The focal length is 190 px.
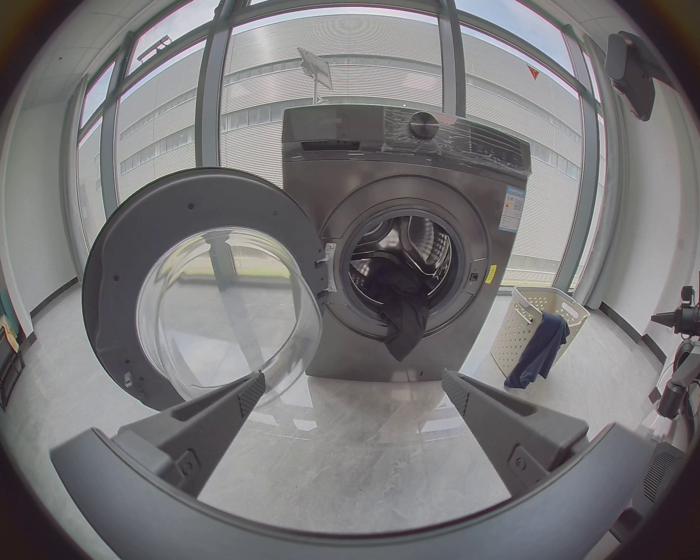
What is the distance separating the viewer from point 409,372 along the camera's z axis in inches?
24.66

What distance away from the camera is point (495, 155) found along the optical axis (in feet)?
0.99

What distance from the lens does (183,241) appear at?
192 millimetres

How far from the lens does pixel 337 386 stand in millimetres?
653

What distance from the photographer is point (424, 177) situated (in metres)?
0.35

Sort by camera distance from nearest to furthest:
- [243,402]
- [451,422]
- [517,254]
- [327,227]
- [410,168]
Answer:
1. [243,402]
2. [410,168]
3. [327,227]
4. [451,422]
5. [517,254]

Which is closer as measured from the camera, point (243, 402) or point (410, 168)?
point (243, 402)

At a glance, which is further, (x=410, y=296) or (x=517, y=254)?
(x=517, y=254)

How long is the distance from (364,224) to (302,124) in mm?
252

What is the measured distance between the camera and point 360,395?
623mm

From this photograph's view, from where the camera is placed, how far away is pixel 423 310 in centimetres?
51.0

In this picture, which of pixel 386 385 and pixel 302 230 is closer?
pixel 302 230

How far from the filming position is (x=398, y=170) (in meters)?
0.35

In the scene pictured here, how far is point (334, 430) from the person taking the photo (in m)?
0.50

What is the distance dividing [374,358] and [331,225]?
442mm

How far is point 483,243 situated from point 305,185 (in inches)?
17.53

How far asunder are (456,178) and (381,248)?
407 millimetres

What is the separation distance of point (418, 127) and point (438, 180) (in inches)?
4.60

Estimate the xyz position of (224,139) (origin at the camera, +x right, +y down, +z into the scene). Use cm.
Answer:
(-81.3, -90.5, 90.4)

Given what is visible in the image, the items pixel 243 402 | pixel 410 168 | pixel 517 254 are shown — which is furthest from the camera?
pixel 517 254

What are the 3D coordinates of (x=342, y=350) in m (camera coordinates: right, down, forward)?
(-0.024, 0.232, 0.587)

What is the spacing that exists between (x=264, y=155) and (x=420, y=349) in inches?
50.59

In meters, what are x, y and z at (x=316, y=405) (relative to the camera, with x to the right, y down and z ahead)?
(-0.115, 0.441, 0.576)
